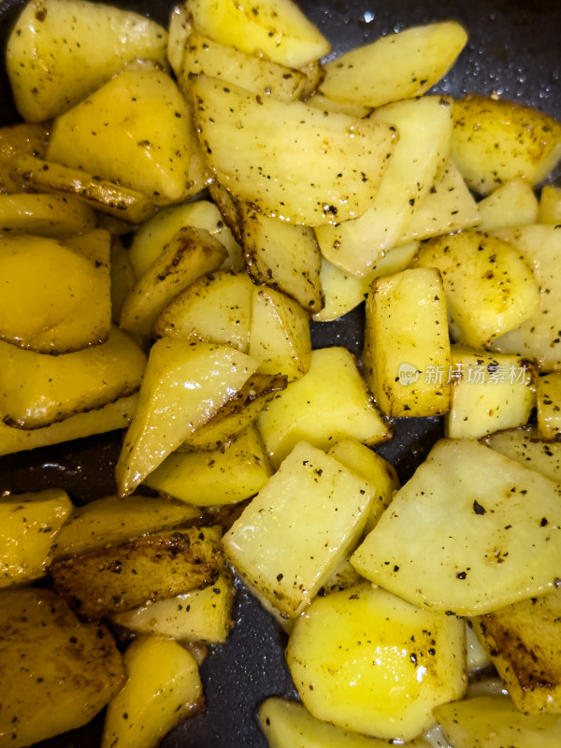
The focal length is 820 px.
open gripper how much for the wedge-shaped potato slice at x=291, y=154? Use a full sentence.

A grasp on the wedge-shaped potato slice at x=291, y=154 requires a jaw opening of about 1.0in.

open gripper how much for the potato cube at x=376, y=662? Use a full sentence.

A grasp on the potato cube at x=376, y=662 requires a jaw opening of about 1.3in.

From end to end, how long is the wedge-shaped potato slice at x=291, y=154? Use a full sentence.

Tip to tip, the wedge-shaped potato slice at x=291, y=154 measures about 1.8in.

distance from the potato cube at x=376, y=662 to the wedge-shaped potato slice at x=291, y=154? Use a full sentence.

The distance from the potato cube at x=376, y=662 to the wedge-shaped potato slice at x=291, y=154 is 4.6in.

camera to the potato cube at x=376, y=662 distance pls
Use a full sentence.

The estimated depth of the potato cube at x=376, y=662 from the camera is 7.3in.

